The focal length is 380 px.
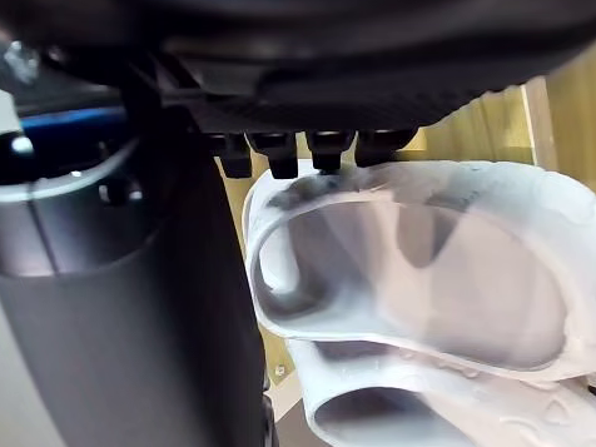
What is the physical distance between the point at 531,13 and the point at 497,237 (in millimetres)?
85

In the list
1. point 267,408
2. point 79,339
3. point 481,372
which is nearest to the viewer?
point 79,339

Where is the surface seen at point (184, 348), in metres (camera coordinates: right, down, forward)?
(-0.017, 0.019, 0.056)

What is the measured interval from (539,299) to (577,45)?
9.4 cm

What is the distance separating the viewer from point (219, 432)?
0.063 meters

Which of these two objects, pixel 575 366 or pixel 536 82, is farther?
pixel 536 82

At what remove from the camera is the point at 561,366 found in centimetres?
12.1

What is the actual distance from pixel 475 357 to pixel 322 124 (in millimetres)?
105

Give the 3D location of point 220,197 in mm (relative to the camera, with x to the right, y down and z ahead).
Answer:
(-13, -5, 64)

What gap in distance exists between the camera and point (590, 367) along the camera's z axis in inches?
4.61

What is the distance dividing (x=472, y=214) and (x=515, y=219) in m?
0.012

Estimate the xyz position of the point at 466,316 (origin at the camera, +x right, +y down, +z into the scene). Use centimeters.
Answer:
(5.8, 3.2, 12.9)

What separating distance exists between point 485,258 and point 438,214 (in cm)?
2.1

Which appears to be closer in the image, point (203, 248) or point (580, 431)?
point (203, 248)

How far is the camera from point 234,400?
0.066 m

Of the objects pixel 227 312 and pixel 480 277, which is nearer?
pixel 227 312

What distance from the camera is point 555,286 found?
0.116 meters

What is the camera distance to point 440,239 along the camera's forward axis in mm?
123

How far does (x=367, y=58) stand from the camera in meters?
0.047

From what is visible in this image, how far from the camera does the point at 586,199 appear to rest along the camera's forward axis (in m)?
0.112

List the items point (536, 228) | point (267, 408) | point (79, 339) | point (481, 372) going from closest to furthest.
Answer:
point (79, 339)
point (267, 408)
point (536, 228)
point (481, 372)

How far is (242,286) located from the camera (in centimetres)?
6.9
